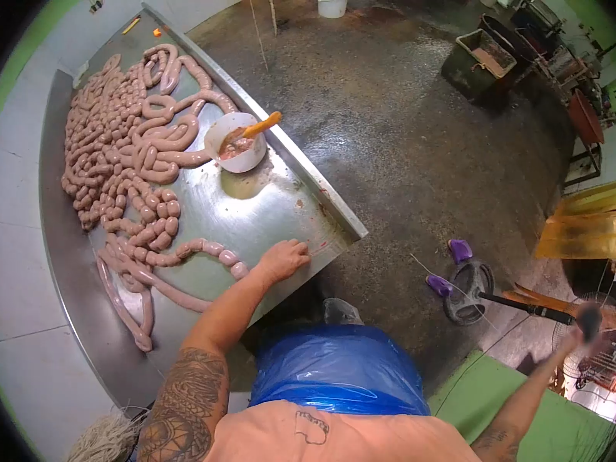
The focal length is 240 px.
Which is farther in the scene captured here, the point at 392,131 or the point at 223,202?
the point at 392,131

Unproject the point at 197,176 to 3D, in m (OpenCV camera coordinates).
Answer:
(-0.350, -0.172, 0.676)

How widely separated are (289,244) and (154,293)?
1.637 feet

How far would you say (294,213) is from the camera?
639 millimetres

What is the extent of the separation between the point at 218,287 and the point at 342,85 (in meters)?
1.670

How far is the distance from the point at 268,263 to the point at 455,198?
58.76 inches

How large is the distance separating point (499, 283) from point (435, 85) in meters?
1.747

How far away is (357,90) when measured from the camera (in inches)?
61.50

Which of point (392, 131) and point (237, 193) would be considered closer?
point (237, 193)

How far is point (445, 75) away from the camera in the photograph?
59.33 inches

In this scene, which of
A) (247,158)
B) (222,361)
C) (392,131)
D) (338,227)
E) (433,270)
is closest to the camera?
(222,361)

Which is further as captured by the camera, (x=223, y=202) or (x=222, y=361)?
(x=223, y=202)

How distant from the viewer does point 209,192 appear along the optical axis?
667mm

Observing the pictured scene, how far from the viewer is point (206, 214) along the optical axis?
658 mm

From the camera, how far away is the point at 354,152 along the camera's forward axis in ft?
4.901

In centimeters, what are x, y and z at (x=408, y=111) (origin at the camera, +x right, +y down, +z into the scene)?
(75.3, -92.3, 152.9)

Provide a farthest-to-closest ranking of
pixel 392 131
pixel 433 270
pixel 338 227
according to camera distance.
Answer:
pixel 392 131 → pixel 433 270 → pixel 338 227

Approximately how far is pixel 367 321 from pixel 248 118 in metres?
1.323

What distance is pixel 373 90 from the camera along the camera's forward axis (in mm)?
1552

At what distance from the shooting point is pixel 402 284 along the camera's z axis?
1387 millimetres

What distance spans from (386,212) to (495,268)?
3.166 feet

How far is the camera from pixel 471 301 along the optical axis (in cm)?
126.6

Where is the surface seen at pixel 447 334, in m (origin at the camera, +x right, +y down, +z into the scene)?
(0.974, 0.735, 1.340)
